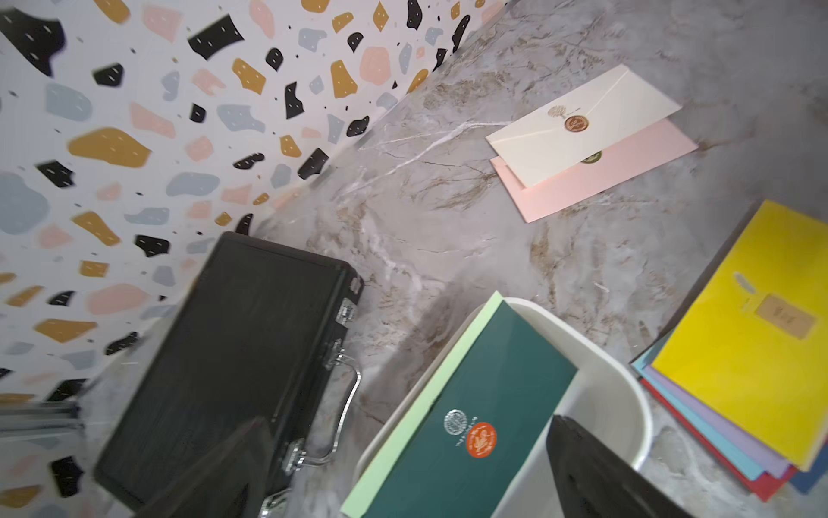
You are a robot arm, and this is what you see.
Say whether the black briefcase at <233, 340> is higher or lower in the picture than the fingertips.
Higher
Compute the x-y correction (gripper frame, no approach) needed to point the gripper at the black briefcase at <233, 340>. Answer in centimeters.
Left: 19.7 cm; down: 12.7 cm
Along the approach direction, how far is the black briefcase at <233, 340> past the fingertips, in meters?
0.196 m
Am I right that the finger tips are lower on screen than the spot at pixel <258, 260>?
Yes
